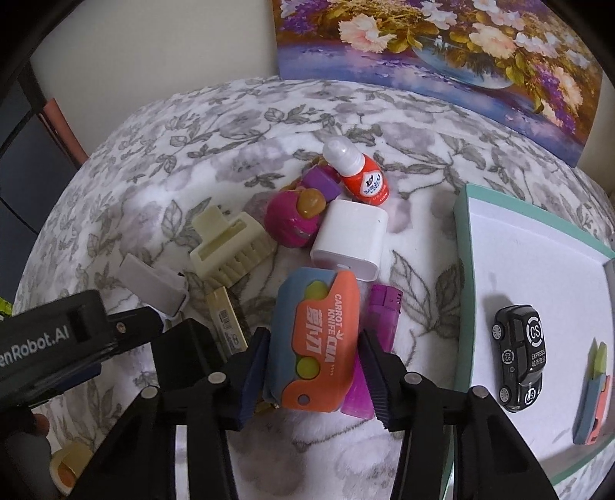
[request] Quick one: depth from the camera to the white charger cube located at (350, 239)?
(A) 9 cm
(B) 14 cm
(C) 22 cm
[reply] (B) 14 cm
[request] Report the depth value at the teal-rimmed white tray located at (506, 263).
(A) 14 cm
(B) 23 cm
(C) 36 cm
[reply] (A) 14 cm
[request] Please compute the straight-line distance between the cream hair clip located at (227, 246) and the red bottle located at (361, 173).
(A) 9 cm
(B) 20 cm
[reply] (A) 9 cm
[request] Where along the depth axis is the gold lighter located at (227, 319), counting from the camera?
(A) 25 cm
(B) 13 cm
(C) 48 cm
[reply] (B) 13 cm
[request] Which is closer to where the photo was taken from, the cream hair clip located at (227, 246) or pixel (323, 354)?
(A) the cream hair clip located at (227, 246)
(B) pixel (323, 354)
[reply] (B) pixel (323, 354)
